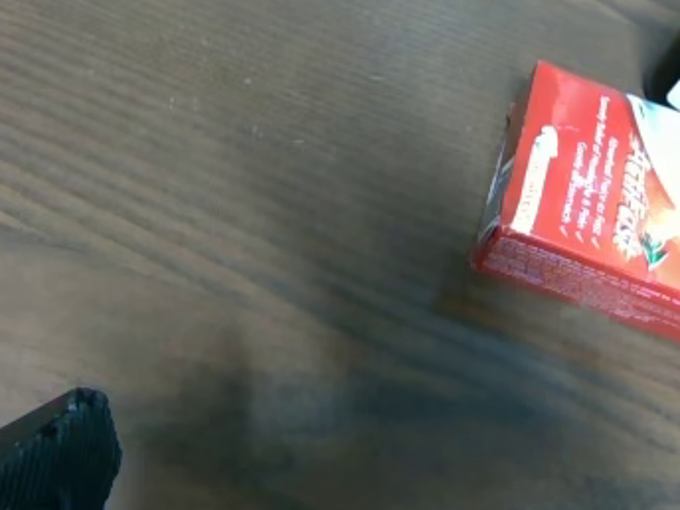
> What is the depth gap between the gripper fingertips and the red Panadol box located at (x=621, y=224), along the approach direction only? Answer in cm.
About 10.0 centimeters along the axis.
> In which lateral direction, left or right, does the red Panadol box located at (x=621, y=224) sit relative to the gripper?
Right for the red Panadol box located at (x=621, y=224).
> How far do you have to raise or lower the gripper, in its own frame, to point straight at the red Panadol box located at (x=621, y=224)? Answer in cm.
The gripper should go 2.2 centimeters down.
